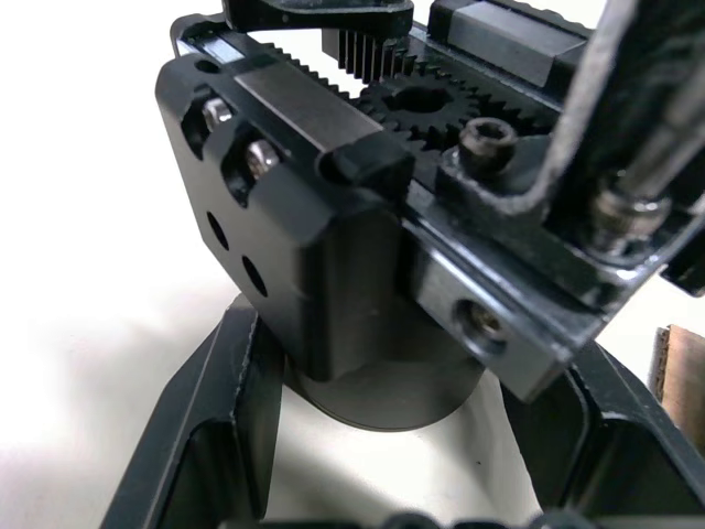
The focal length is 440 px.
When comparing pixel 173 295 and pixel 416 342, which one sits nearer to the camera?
pixel 416 342

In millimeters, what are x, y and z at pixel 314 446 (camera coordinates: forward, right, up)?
(89, -8, -39)

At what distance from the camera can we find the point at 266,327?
0.240 ft

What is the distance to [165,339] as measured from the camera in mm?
102

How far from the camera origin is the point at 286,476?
0.085 metres

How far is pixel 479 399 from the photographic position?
9.7 cm

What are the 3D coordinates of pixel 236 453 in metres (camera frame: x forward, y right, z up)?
(0.061, -0.016, -0.027)

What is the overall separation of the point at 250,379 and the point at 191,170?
0.104ft

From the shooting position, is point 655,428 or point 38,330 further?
point 38,330

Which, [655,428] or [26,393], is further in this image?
[26,393]

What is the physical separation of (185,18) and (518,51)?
5.3 centimetres

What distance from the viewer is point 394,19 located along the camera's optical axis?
70 mm

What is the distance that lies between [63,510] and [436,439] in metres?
0.073

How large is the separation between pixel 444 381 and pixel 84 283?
9.4 cm

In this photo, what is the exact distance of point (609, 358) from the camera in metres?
0.069

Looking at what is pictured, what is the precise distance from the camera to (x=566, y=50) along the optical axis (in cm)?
6.0

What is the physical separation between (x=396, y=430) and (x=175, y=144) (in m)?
0.065

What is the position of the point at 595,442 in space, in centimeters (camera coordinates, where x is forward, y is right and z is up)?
(6.0, 3.5, -2.6)

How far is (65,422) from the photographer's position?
89mm

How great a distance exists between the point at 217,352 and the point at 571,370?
5.5cm

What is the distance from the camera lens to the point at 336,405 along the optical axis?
0.259 feet
